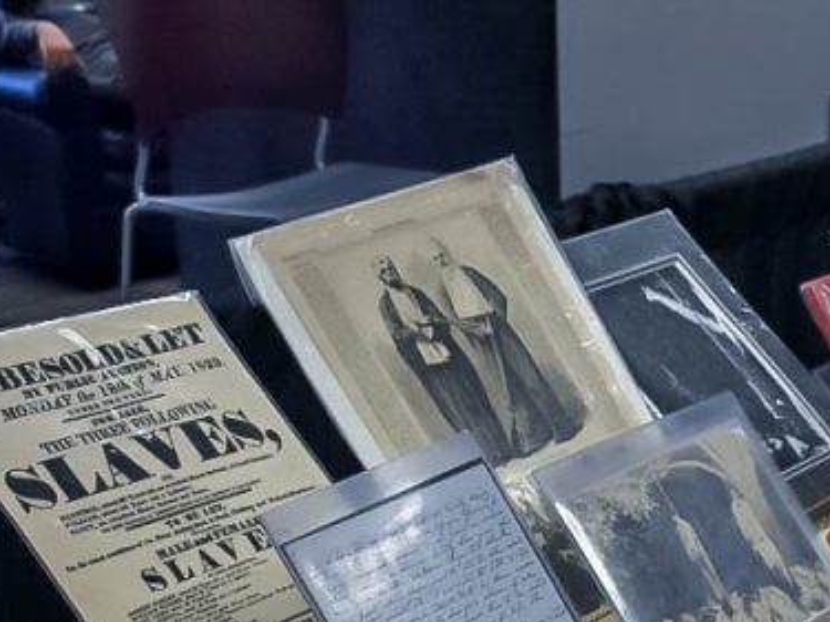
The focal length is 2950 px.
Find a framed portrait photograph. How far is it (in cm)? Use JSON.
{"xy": [445, 322], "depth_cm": 248.7}
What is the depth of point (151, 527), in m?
2.228
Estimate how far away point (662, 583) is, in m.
2.402
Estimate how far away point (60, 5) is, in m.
3.247
